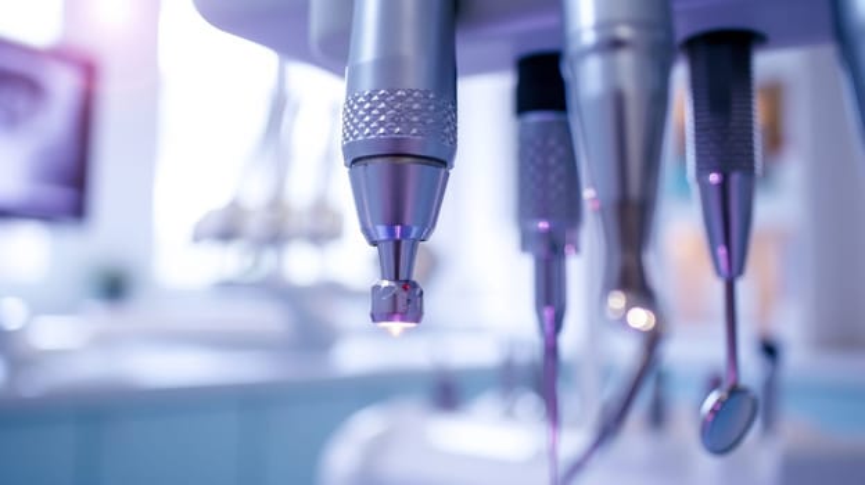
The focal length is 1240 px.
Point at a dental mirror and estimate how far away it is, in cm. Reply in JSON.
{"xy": [729, 397], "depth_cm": 36.0}
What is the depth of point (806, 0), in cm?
36.5
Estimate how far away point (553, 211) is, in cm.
38.2
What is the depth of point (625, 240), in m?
0.31
